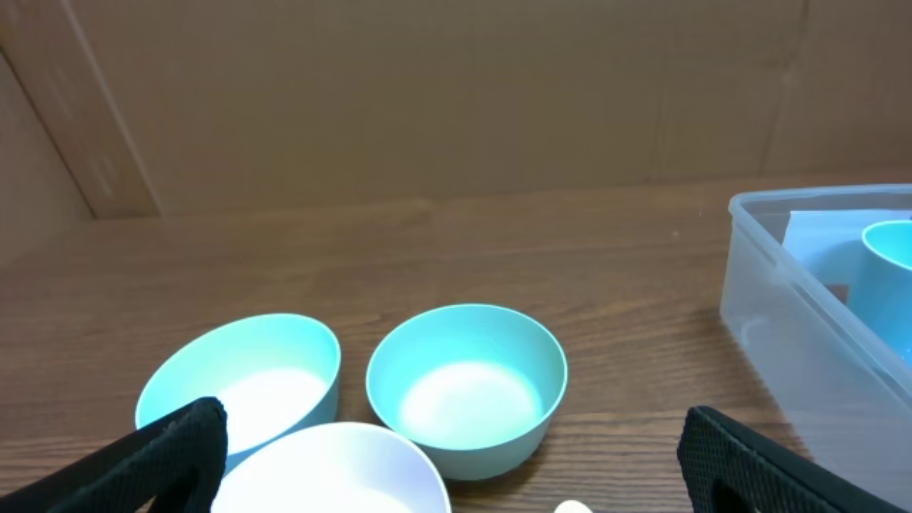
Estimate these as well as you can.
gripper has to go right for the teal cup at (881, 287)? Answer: Yes
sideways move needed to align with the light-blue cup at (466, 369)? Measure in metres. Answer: right by 0.006
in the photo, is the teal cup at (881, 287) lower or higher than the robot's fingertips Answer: Higher
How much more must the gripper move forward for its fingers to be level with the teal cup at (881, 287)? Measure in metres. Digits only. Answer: 0.171
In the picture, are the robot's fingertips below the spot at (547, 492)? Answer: No
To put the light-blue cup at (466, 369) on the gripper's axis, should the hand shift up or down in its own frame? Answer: down
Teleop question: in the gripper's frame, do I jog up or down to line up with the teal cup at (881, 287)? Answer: down
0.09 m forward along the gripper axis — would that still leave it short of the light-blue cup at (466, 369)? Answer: Yes
